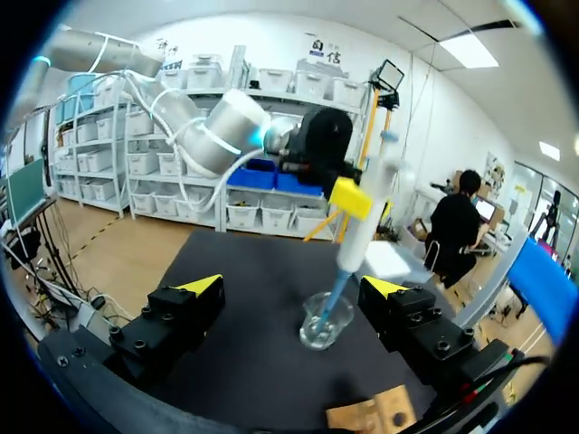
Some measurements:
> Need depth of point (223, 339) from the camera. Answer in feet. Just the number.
0.8
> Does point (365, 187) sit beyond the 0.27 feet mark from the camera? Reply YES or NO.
YES
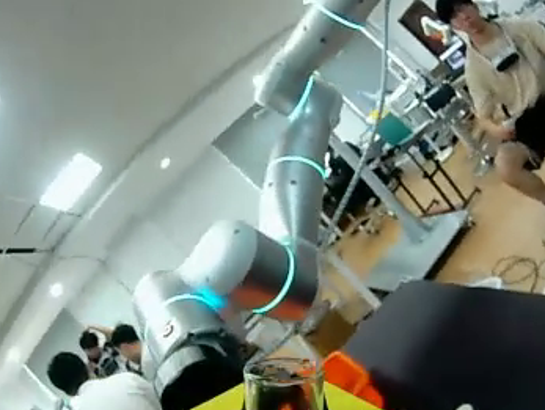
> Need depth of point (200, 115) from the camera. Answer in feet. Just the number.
13.6
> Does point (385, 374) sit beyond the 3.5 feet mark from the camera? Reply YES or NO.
NO
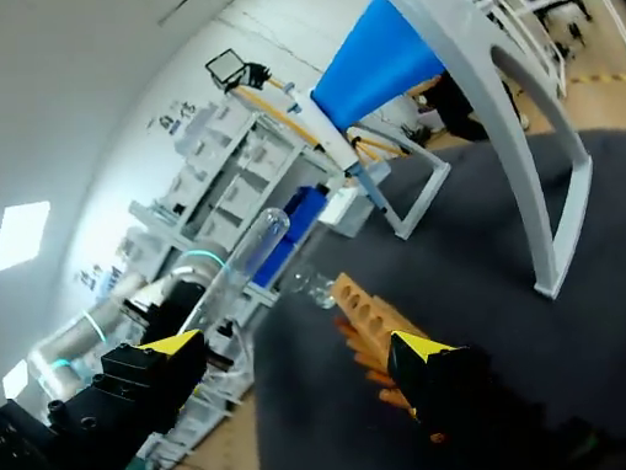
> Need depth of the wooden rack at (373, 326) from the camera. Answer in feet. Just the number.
0.8
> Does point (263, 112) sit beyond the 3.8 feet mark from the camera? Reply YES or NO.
YES
